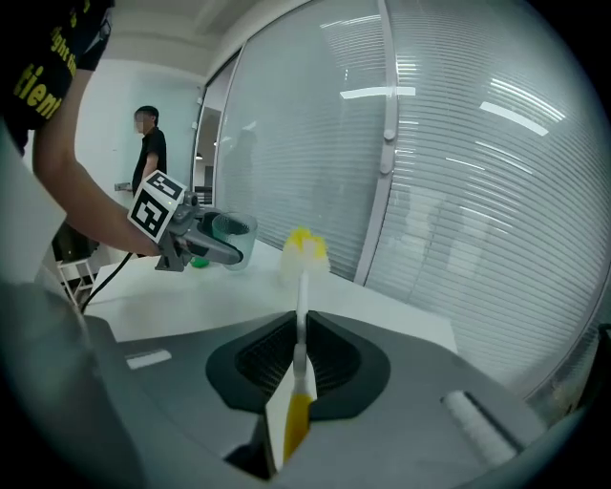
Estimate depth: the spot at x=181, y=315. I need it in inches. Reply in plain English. Looking through the camera, the spot at x=181, y=315 is about 8.1 in away.
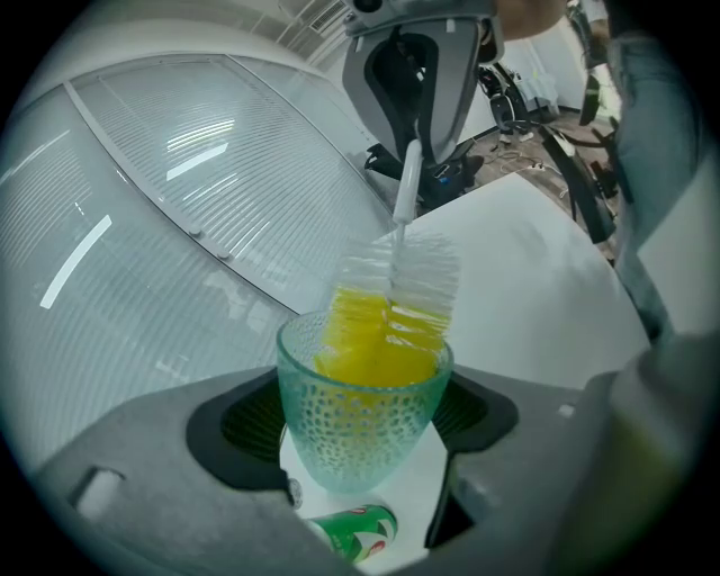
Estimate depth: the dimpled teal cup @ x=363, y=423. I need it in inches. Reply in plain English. Looking through the camera, the dimpled teal cup @ x=363, y=423 is about 1.9 in away.
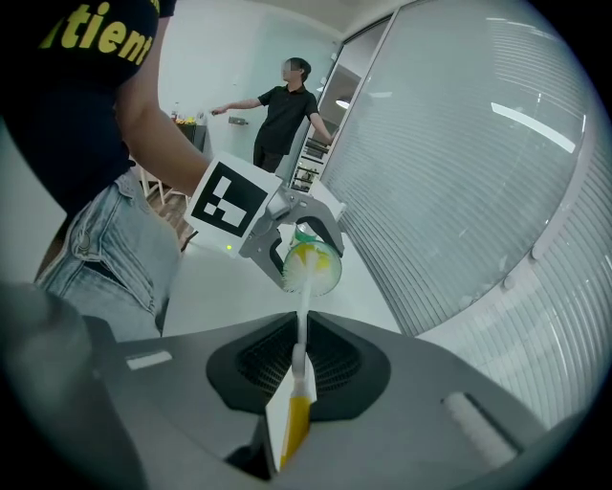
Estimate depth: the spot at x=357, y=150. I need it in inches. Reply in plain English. Looking through the camera, the spot at x=357, y=150 is about 28.1 in away.
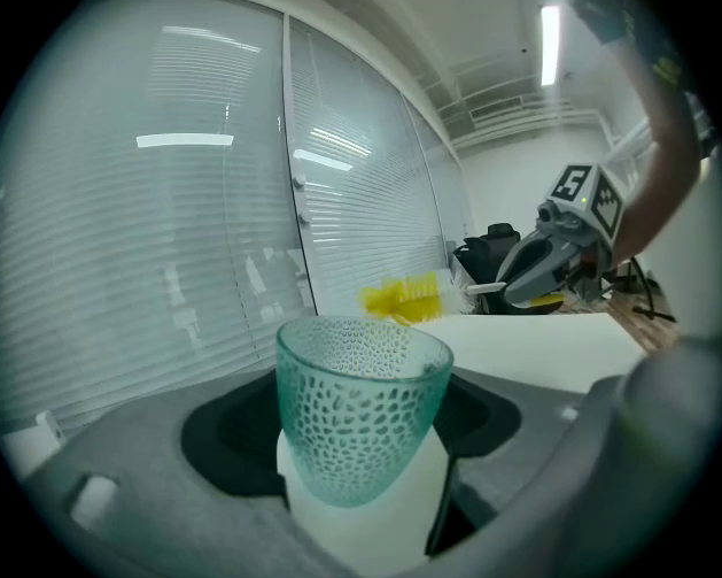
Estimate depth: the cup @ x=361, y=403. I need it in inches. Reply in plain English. Looking through the camera, the cup @ x=361, y=403 is about 1.6 in away.
